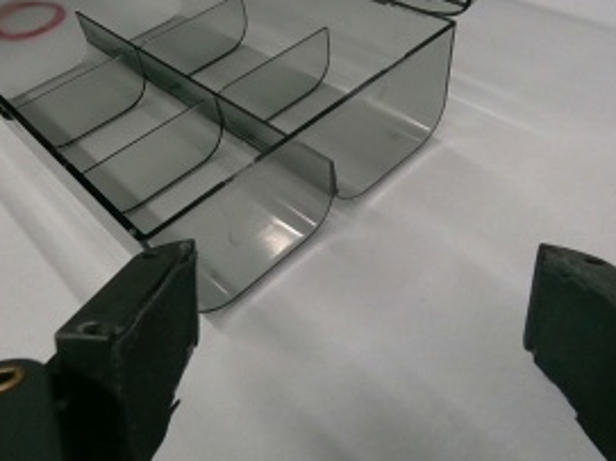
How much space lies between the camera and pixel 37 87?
25.3 cm

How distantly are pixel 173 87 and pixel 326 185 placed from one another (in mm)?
96

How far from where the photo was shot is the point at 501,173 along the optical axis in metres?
0.177

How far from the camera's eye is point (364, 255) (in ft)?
0.526

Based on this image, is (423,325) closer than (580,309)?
No

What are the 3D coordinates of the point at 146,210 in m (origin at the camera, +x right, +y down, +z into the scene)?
(-0.060, -0.008, 0.184)

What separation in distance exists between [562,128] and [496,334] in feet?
0.321

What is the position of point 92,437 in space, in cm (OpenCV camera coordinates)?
(-2.9, 2.8, 6.7)

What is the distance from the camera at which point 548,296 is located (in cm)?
8.1

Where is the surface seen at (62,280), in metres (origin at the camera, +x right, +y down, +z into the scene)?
(-0.084, 0.017, 0.169)

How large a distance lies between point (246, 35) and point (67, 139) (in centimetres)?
10.1

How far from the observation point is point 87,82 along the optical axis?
0.689ft

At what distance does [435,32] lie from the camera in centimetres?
16.8

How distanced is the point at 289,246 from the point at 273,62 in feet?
0.286

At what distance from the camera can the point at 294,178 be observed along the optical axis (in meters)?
0.144

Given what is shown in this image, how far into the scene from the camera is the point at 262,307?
0.499 feet

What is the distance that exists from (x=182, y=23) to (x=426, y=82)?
130 mm

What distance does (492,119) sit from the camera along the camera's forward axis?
0.648ft

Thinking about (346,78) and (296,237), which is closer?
(296,237)

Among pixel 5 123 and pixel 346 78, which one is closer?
pixel 346 78

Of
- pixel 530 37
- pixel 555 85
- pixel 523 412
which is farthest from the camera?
pixel 530 37

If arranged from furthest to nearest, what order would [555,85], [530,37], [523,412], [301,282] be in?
[530,37]
[555,85]
[301,282]
[523,412]

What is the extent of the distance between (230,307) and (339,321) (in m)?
0.034
